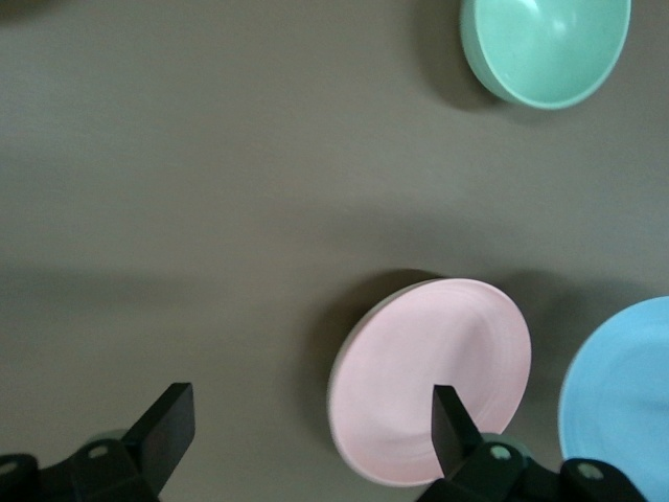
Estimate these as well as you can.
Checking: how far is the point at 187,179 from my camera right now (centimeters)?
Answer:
29.4
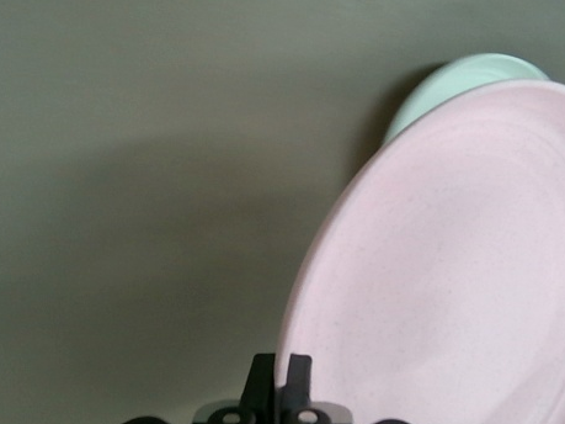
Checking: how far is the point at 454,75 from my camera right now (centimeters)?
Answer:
35.5
